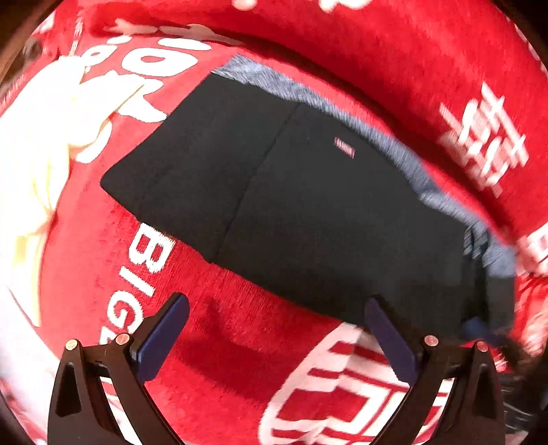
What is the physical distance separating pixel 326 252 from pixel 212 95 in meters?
0.179

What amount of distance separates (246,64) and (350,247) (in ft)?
0.741

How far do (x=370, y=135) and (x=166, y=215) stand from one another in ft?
0.725

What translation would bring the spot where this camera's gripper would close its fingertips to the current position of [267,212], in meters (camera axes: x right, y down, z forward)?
(-0.005, -0.050, 0.025)

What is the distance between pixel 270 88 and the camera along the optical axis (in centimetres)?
18.7

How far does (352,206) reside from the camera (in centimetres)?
17.3

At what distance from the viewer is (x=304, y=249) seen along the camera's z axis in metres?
0.157

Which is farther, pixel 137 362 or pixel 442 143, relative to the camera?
pixel 442 143

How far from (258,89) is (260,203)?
0.123m

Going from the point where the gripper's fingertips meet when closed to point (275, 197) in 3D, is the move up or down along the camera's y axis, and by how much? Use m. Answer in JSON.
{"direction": "up", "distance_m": 0.062}

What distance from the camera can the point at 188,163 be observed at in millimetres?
149

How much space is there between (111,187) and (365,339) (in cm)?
25.1

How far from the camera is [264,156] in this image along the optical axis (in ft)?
0.536

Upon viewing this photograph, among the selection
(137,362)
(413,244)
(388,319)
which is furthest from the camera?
(413,244)

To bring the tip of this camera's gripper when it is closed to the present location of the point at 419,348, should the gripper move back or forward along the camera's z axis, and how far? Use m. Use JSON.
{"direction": "back", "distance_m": 0.075}

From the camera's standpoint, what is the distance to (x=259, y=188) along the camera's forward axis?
0.519ft

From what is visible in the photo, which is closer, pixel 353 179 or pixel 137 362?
pixel 137 362

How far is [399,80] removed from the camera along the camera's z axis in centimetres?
17.3

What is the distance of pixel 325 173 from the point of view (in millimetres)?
172

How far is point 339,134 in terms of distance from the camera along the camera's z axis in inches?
7.37

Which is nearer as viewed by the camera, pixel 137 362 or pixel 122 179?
pixel 137 362

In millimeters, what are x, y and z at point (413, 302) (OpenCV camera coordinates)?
(144, 72, 174)

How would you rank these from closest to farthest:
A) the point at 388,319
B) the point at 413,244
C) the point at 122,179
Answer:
1. the point at 388,319
2. the point at 122,179
3. the point at 413,244

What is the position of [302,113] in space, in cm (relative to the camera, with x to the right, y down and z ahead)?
(2.7, -11.7, 18.1)

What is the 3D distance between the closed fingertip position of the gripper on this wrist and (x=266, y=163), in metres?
0.097

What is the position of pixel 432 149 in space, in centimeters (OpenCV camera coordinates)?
(24.8, -13.0, 24.2)

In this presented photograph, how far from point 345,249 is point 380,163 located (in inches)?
4.19
